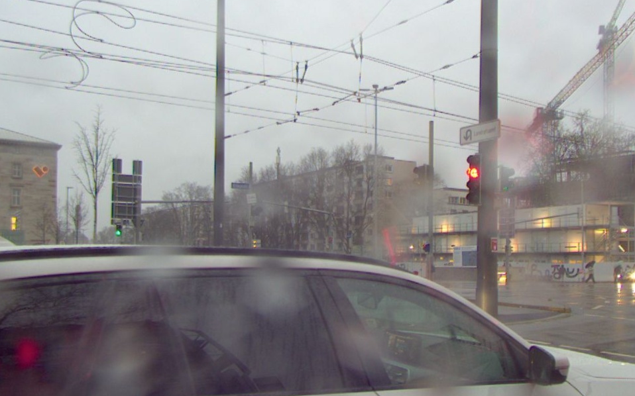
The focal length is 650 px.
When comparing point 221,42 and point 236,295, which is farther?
point 236,295

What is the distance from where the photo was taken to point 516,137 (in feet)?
48.3

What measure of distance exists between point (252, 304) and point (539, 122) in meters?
13.4

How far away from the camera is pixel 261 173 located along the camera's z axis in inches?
924

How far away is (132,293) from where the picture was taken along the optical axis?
2.06 m

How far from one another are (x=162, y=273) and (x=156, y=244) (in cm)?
19

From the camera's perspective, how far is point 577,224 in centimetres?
7674

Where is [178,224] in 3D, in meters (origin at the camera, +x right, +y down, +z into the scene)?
(-0.49, 0.09, 2.30)

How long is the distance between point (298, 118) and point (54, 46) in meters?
21.6

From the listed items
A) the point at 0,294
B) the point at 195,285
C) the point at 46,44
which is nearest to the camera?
the point at 0,294

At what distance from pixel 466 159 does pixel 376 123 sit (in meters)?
2.21

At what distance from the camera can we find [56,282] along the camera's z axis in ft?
6.46

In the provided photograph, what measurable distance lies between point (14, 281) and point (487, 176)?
14088mm

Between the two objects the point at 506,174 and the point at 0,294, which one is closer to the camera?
the point at 0,294

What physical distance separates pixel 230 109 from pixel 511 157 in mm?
11278

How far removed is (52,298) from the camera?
6.37 feet

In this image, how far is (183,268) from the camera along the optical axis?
218cm

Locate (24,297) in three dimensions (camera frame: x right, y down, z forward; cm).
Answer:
(-89, 29, 194)

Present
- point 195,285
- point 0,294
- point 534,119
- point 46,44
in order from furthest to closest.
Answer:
point 534,119
point 195,285
point 46,44
point 0,294

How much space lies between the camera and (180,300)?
220 centimetres

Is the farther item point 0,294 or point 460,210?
point 460,210

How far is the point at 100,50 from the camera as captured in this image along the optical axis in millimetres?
2159

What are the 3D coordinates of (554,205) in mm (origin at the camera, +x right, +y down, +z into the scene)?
(28154, 994, 79325)
